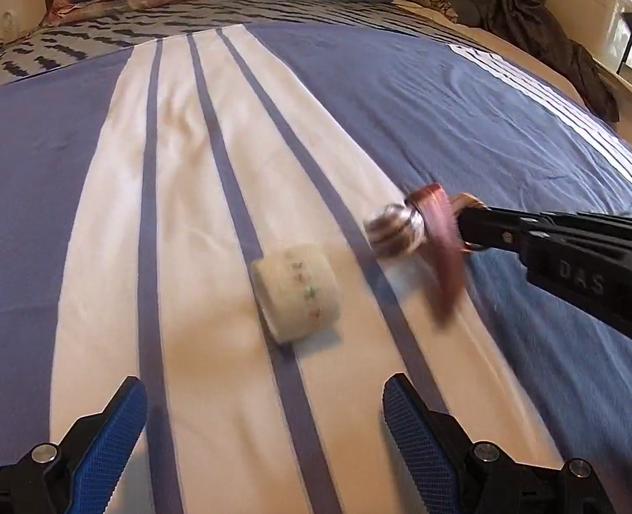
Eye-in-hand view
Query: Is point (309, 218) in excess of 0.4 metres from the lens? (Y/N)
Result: N.
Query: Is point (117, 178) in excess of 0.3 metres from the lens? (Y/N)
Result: N.
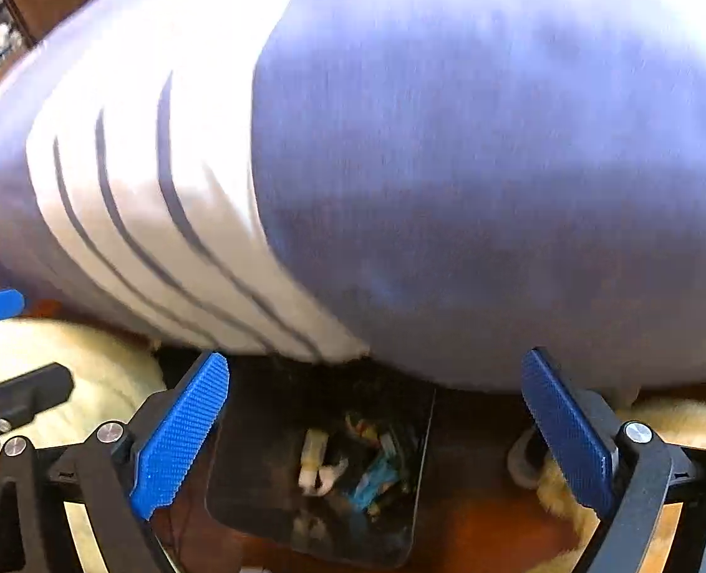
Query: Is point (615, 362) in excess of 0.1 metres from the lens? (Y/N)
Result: Y.
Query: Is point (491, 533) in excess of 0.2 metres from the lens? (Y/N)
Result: Y.
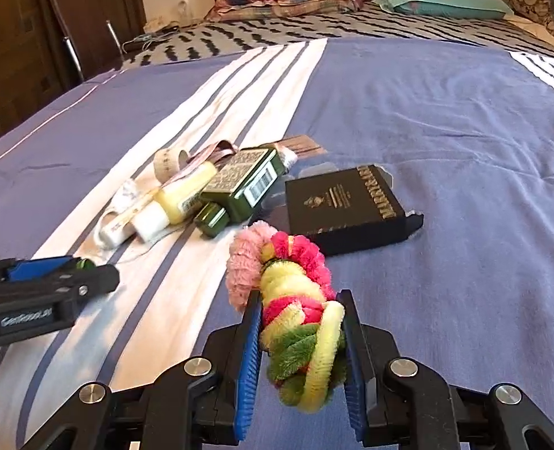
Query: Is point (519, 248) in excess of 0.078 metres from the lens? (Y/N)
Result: Y.
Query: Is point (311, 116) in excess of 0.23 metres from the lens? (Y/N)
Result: Y.
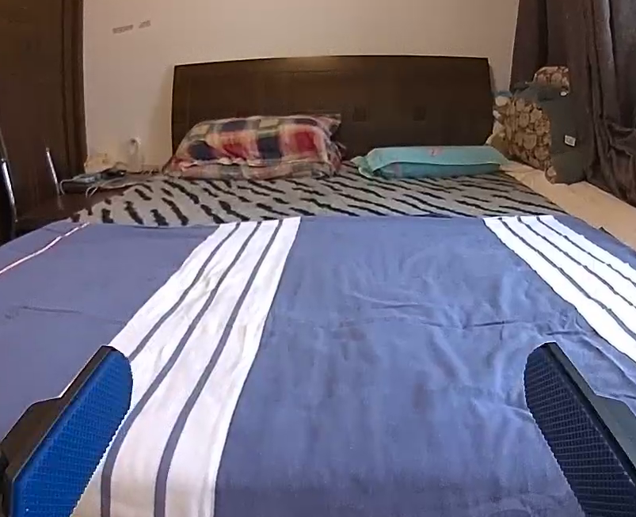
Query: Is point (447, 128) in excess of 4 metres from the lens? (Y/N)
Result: N.
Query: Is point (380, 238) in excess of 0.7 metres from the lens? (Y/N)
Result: Y.
